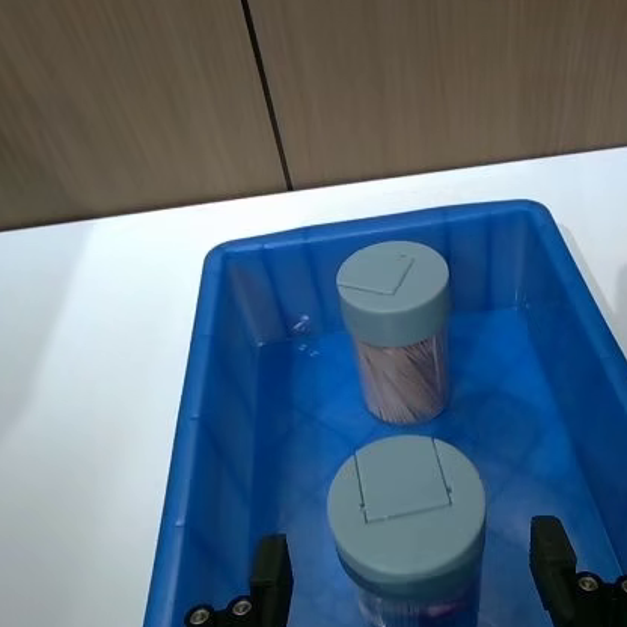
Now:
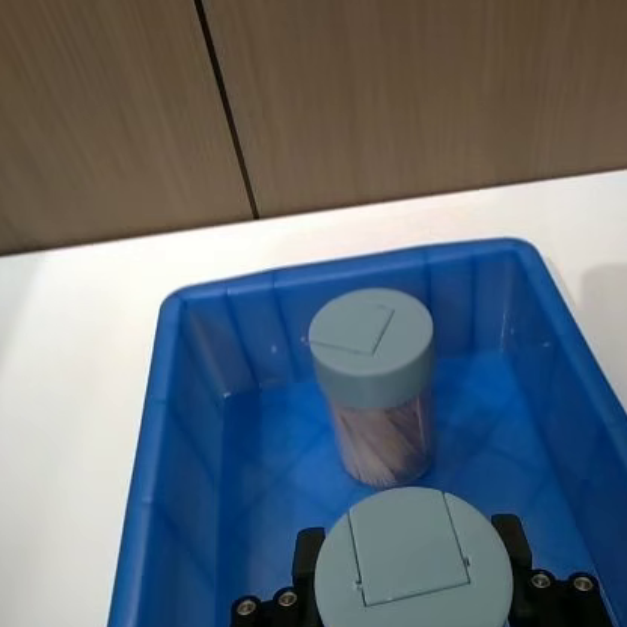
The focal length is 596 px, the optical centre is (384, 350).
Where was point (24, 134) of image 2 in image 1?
[80, 109]
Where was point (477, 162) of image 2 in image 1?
[499, 136]
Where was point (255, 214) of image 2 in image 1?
[289, 186]
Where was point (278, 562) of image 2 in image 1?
[304, 485]
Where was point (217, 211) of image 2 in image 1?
[254, 182]
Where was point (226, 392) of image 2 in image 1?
[261, 342]
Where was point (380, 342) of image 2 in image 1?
[400, 286]
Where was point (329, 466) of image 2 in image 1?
[353, 406]
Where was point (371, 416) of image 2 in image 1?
[391, 353]
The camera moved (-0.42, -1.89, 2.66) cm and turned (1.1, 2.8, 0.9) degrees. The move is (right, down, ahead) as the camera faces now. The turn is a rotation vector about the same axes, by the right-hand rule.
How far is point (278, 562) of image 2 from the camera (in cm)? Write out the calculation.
Match in image 1: (304, 485)
Lens distortion: small
Without the rotation = (304, 485) rotated by (-1.1, -2.8, -0.9) degrees = (276, 500)
Parallax in y = 500 - 562 = -62 px
Pixels from centre = 500 - 350 = 150 px
Depth = (focal length * move down - pixels from centre * move ahead) / parallax = (596 * (-1.89) - 150 * 2.66) / (-62) = (-1126.44 - 399) / (-62) = -1525.44 / (-62) = 24.6 cm
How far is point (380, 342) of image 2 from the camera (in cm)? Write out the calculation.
Match in image 1: (400, 286)
Lens distortion: small
Without the rotation = (400, 286) rotated by (-1.1, -2.8, -0.9) degrees = (370, 298)
Parallax in y = 298 - 342 = -44 px
Pixels from centre = 298 - 350 = -52 px
Depth = (focal length * move down - pixels from centre * move ahead) / parallax = (596 * (-1.89) - (-52) * 2.66) / (-44) = (-1126.44 - (-138.32)) / (-44) = -988.12 / (-44) = 22.5 cm
